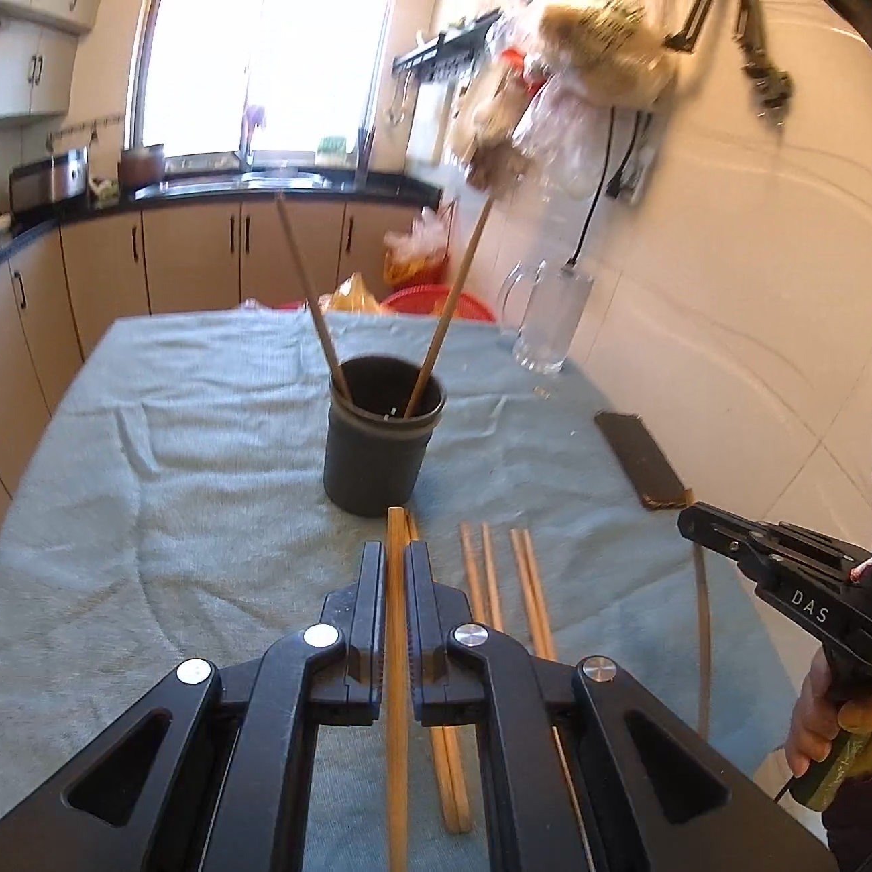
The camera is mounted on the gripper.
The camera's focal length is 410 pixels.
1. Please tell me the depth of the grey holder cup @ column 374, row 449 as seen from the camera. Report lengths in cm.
27.2 cm
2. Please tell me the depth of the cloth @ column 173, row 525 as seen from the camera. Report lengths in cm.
27.6 cm
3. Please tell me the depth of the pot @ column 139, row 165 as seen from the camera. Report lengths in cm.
114.7 cm
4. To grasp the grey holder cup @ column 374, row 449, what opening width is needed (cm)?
7.0 cm
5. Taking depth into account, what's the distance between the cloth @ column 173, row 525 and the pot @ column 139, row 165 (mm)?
1736 mm
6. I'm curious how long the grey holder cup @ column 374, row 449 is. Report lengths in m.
0.123 m
